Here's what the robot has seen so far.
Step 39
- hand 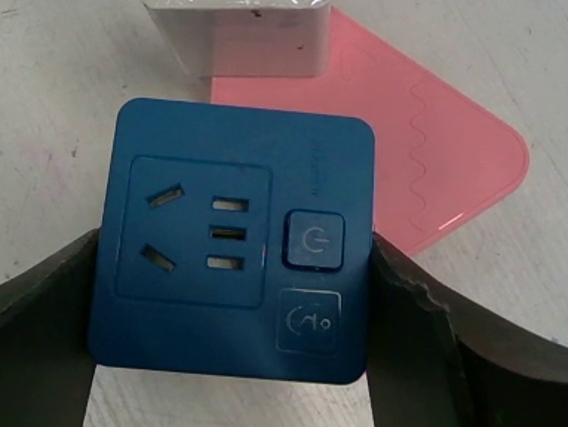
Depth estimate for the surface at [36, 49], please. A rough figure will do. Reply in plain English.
Maybe 23 centimeters.

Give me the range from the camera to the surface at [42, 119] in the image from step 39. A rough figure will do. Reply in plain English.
That's 23 centimeters.

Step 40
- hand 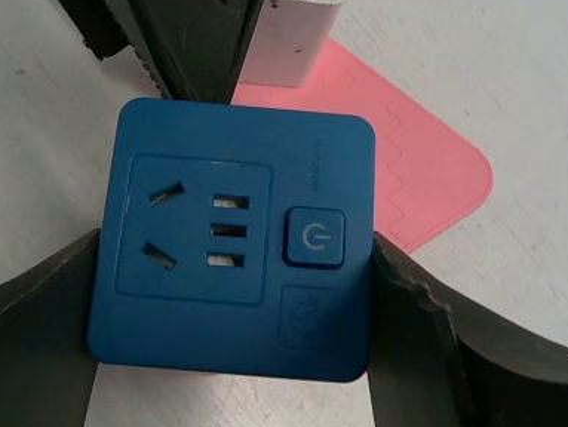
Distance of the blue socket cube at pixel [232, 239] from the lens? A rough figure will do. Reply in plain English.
Maybe 12 centimeters.

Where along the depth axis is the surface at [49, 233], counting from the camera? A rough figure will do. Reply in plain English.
That's 21 centimeters.

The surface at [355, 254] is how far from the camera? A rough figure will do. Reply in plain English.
Somewhere near 12 centimeters.

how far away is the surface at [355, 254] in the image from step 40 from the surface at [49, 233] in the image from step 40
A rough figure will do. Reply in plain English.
My estimate is 13 centimeters.

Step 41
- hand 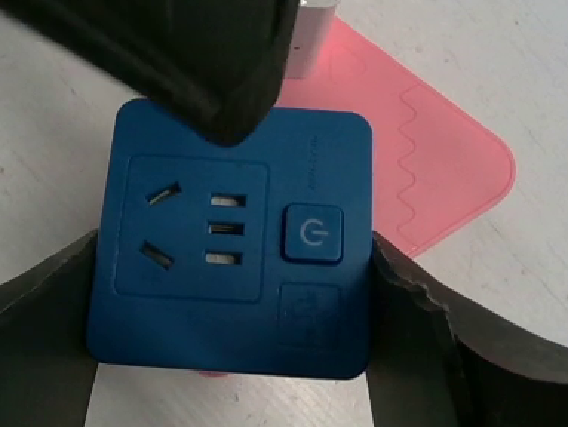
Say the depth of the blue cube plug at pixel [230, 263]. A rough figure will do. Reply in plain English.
12 centimeters, roughly.

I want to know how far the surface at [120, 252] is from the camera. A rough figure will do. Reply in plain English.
Its depth is about 12 centimeters.

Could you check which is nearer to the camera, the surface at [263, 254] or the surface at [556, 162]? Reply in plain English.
The surface at [263, 254] is the nearer one.

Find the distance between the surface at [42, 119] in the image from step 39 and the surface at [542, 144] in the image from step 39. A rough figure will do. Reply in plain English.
22 centimeters or so.

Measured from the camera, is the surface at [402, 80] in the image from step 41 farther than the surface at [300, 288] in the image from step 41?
Yes.

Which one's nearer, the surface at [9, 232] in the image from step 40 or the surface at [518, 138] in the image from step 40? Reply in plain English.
That would be the surface at [9, 232] in the image from step 40.

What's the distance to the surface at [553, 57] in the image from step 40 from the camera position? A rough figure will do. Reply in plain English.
Around 32 centimeters.

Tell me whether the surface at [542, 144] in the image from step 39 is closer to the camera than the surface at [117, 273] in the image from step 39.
No.

